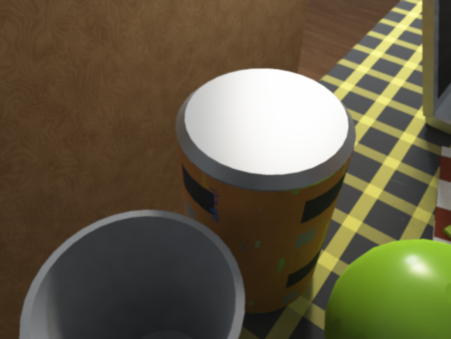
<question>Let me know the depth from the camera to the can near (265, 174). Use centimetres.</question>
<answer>14.4 cm</answer>
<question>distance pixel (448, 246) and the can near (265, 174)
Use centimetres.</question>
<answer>8.8 cm</answer>
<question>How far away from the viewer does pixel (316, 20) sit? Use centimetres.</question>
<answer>169.7 cm</answer>
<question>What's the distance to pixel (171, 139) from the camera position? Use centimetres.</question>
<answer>53.6 cm</answer>
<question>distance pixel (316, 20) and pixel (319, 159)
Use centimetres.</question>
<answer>170.0 cm</answer>
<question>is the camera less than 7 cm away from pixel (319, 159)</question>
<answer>No</answer>
